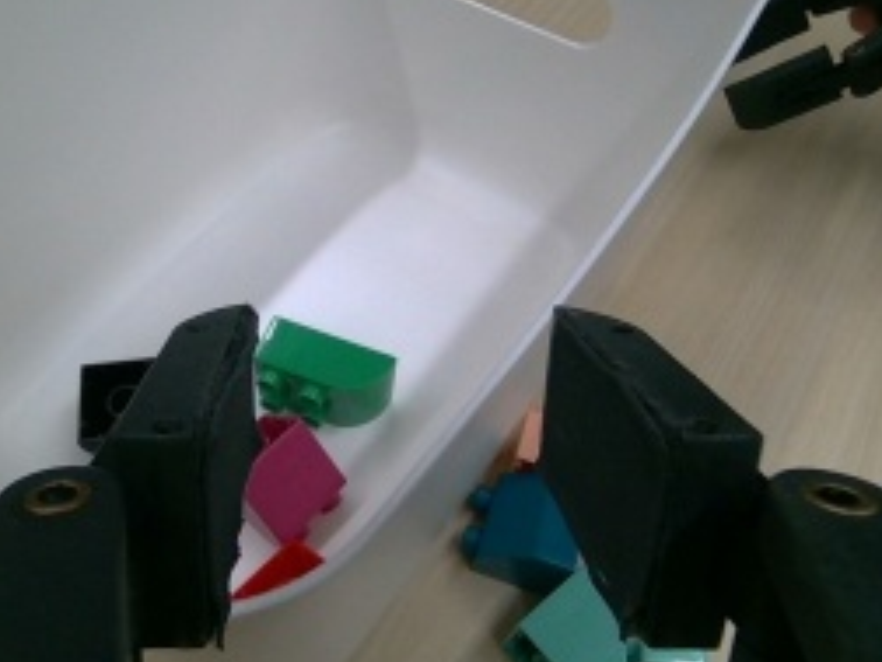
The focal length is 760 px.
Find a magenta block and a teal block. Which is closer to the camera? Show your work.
Magenta block: pixel (295, 481), depth ~ 25.2 cm
Teal block: pixel (565, 646), depth ~ 22.2 cm
Depths: 22.2 < 25.2
Closer to the camera: teal block
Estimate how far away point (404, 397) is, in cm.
29.7
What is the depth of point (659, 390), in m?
0.079
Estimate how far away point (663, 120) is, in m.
0.272
